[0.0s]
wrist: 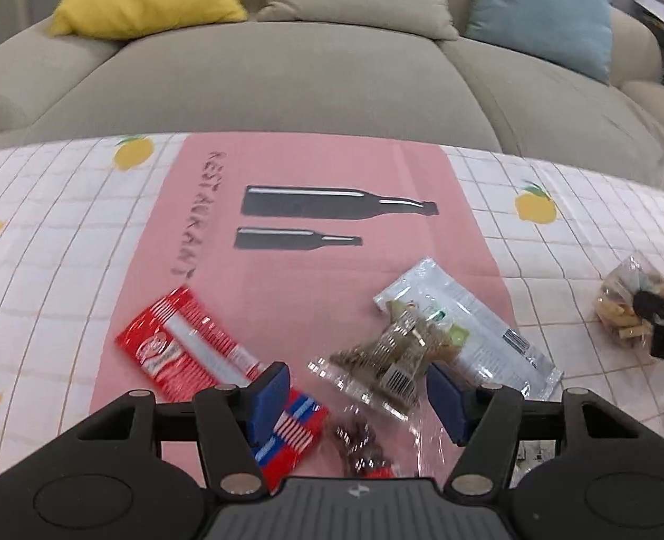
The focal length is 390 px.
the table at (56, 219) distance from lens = 296 mm.
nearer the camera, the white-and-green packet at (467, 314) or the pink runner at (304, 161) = The white-and-green packet.
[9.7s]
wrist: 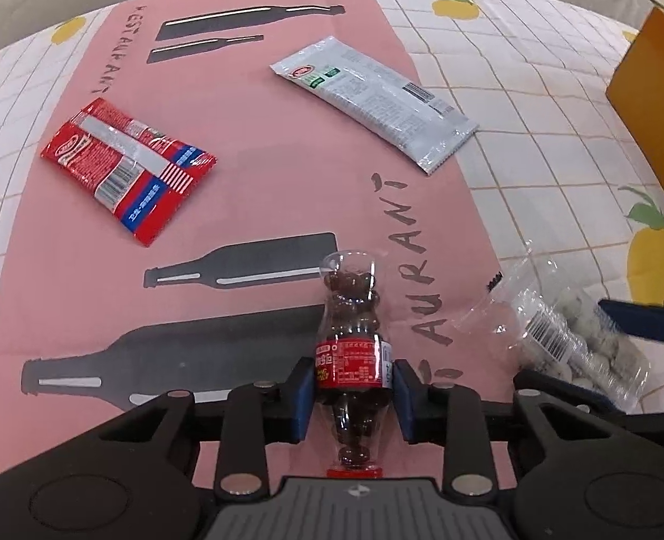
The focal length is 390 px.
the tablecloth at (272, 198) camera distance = 205 mm.
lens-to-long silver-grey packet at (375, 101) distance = 231 mm.
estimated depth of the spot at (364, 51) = 273 mm.
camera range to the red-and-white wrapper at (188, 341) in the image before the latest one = 223 mm.
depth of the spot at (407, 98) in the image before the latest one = 505 mm.
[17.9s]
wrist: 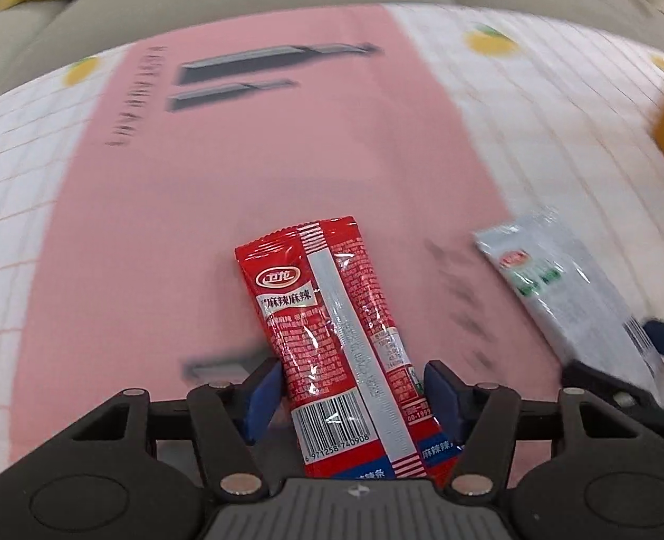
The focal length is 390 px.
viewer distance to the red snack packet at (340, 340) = 149 mm.
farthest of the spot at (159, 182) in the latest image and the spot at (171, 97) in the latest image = The spot at (171, 97) in the latest image.
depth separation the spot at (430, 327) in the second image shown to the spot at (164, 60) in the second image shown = 89 mm.
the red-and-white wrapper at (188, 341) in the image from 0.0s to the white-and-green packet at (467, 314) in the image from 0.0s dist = 183 mm.
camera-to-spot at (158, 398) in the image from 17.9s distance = 159 mm.
